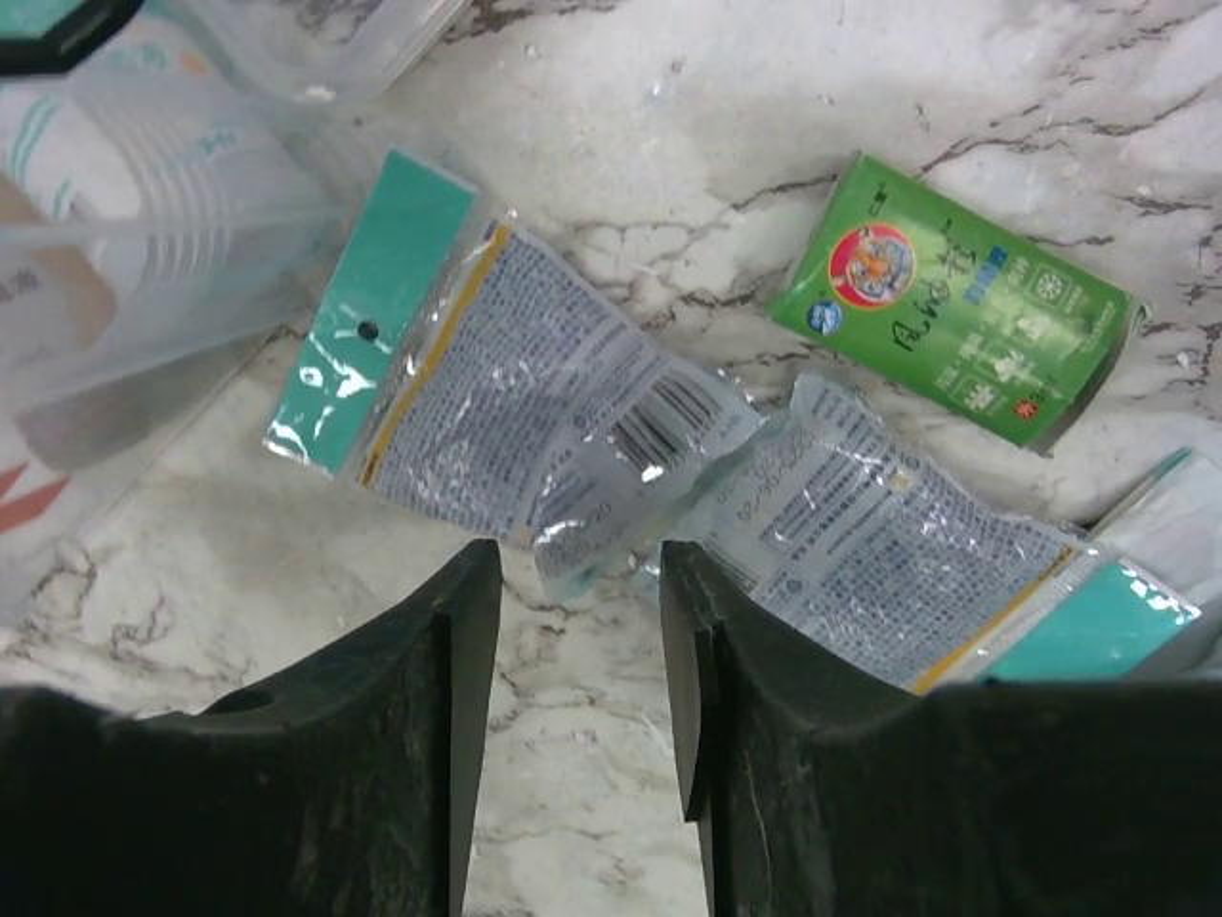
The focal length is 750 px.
- How much is the width of the green box?
- 3.2 cm
- How long would the green box be if I held it up to a ruler?
- 5.8 cm
